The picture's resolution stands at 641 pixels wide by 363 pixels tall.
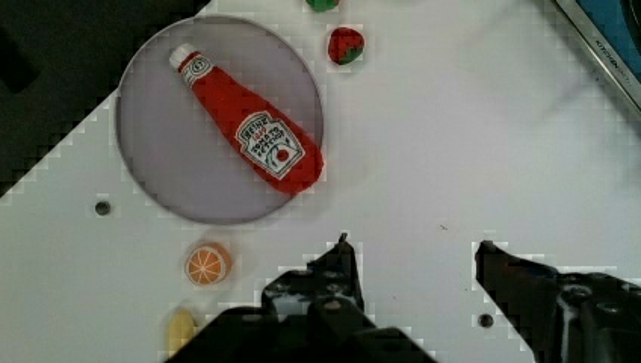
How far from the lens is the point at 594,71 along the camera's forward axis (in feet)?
1.869

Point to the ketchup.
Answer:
(250, 130)

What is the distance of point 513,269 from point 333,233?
40.7 centimetres

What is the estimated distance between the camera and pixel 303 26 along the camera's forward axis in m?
0.550

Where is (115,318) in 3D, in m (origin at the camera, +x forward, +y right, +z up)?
(0.553, -0.248, -0.168)

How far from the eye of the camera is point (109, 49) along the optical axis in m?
1.248

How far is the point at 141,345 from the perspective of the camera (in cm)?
55.2

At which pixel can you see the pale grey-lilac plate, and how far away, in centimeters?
[167,170], 53.8 centimeters

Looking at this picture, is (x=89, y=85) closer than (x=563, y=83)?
No

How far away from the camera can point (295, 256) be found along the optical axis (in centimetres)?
55.4

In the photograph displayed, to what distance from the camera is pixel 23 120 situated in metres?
1.244

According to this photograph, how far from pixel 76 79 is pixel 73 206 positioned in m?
0.841

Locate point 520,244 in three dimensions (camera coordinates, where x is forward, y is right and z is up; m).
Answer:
(0.561, 0.233, -0.082)

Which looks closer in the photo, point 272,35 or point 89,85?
point 272,35

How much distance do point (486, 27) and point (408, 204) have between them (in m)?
0.234

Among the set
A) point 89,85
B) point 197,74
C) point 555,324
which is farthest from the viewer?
point 89,85

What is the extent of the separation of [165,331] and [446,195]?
0.371 metres

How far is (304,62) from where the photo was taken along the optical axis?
543mm

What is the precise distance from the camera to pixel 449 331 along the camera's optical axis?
0.554m
